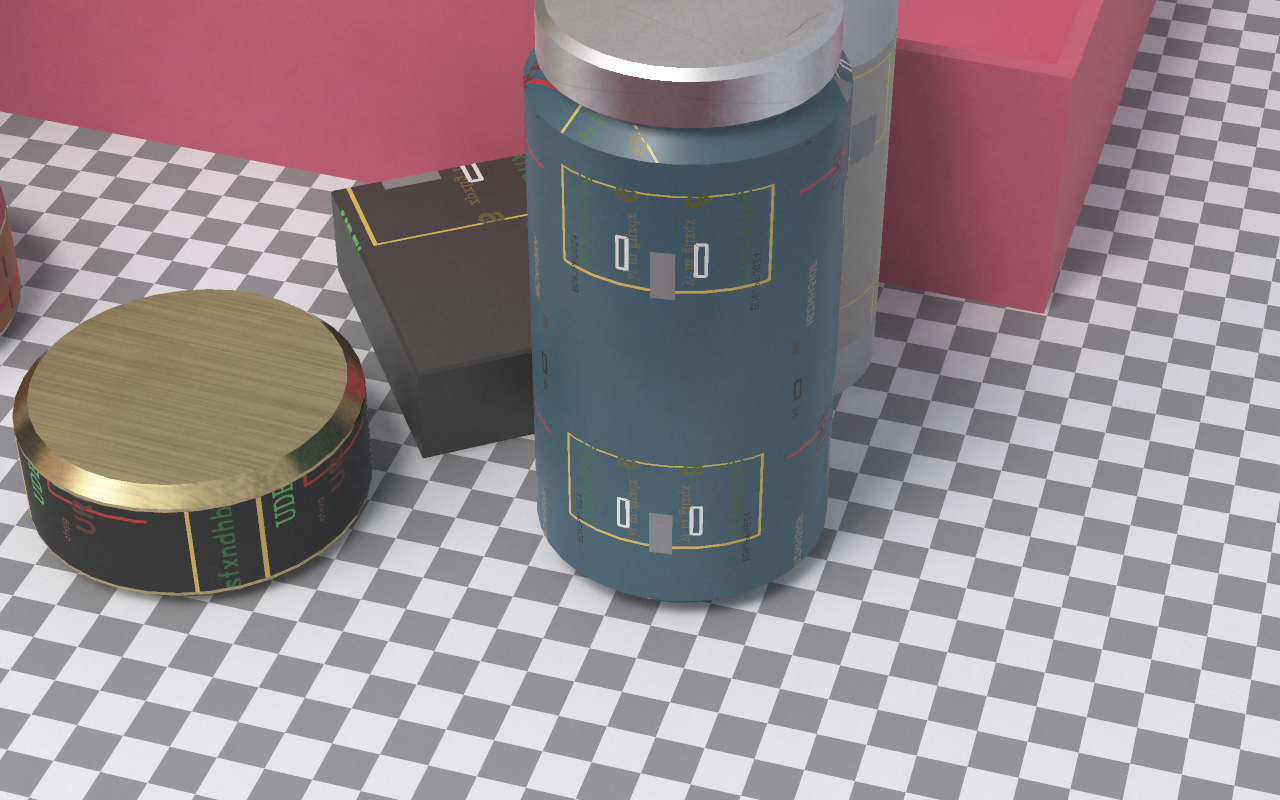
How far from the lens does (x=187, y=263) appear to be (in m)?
0.709

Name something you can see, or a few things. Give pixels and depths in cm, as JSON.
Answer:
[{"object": "jar", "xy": [685, 284], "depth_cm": 53.4}]

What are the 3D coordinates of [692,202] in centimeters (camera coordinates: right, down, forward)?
(1.1, -4.1, 52.1)

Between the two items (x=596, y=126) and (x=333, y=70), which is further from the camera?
(x=333, y=70)

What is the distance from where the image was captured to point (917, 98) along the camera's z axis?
0.662 metres

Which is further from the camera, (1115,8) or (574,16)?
(1115,8)

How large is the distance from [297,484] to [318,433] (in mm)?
14

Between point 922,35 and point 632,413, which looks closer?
point 632,413

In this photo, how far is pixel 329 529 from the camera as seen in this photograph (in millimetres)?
607

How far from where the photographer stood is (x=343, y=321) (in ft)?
2.256

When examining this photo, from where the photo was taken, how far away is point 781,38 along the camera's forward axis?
1.693 feet

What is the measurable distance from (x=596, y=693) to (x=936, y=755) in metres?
0.079

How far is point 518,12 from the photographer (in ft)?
2.256

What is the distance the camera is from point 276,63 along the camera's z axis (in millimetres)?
726

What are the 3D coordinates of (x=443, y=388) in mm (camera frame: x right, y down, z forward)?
(-49, -3, 629)

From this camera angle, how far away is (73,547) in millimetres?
597

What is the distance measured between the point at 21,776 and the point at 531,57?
0.194 meters

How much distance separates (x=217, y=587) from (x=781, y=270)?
0.159 m
